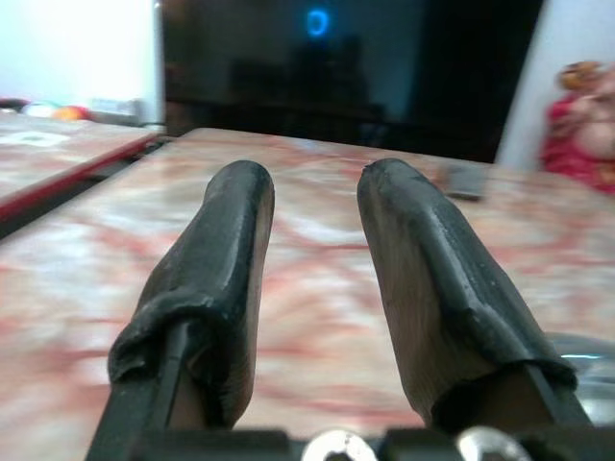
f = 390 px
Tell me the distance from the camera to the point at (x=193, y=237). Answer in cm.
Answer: The depth is 7 centimeters.
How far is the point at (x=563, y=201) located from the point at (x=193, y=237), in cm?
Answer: That's roughly 92 centimeters.
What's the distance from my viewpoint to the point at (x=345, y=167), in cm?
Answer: Depth: 77 centimeters.
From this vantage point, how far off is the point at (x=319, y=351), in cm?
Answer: Around 28 centimeters.
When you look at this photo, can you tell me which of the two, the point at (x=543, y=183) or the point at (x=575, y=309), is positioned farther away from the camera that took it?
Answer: The point at (x=543, y=183) sits farther back.
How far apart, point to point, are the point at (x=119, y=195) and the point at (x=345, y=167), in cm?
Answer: My estimate is 43 centimeters.
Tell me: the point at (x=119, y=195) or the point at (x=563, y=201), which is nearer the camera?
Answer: The point at (x=119, y=195) is closer to the camera.
